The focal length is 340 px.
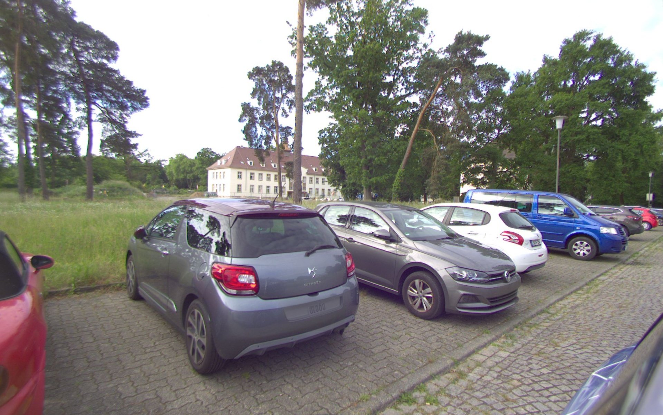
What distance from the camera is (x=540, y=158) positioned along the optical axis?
47199 mm

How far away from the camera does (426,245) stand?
464 centimetres

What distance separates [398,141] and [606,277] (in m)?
34.8

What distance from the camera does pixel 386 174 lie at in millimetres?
42862

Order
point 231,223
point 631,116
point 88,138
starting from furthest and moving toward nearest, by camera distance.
1. point 631,116
2. point 88,138
3. point 231,223

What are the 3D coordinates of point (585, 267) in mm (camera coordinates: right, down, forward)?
(6363, 1526, 8456)

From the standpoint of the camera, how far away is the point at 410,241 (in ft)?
15.8

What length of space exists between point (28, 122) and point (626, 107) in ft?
253

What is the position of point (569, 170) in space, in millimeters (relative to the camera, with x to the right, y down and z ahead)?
(35055, -4581, 49457)

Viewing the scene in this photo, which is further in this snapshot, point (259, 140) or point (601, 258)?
point (259, 140)

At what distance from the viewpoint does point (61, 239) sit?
24.4 feet

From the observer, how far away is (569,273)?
7.71 metres

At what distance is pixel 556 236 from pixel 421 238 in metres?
7.97

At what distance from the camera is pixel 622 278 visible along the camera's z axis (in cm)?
739

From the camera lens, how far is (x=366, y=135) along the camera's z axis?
4144 centimetres

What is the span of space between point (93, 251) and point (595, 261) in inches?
484

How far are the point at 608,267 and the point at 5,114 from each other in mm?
55051

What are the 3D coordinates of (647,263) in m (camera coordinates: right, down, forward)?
(8.87, 1.59, 9.47)

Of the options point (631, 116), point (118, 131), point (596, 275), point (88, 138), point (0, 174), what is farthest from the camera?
point (0, 174)

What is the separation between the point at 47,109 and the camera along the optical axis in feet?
126

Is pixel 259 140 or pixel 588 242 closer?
pixel 588 242

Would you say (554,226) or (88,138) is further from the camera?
(88,138)

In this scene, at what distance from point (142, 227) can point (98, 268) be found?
184 centimetres
